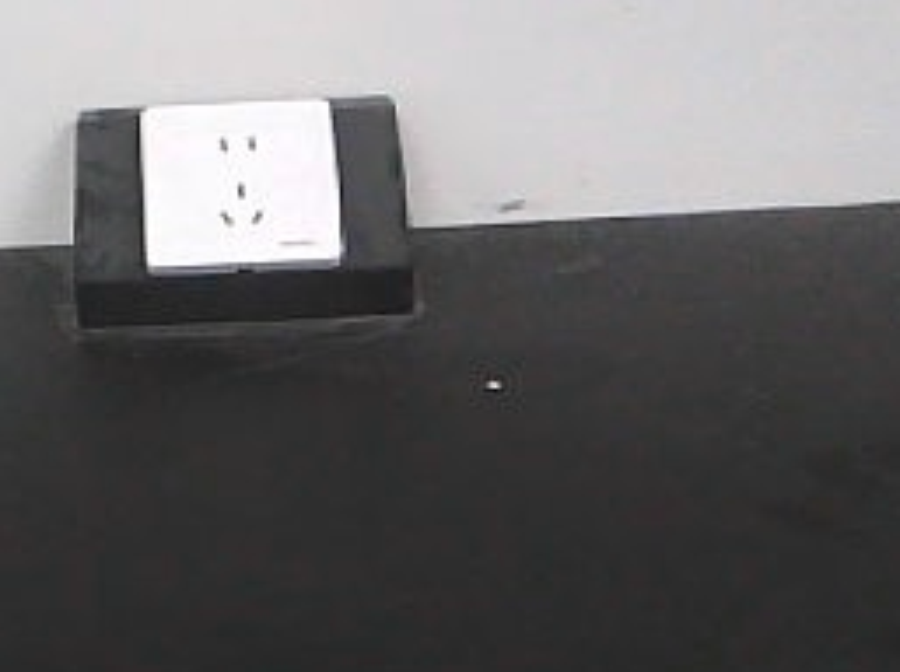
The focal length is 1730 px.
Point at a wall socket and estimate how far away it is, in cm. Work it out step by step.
Pixel: (236, 176)
Edges: (141, 191), (337, 182)
Span in pixels = √((337 - 141)² + (191 - 182)²) = 196 px
True span ≈ 8.6 cm
Depth = focal length × true span / span in pixels = 1730 × 8.6 / 196 = 75.9 cm
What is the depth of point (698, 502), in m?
0.616
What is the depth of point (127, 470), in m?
0.651
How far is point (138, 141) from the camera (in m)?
0.774
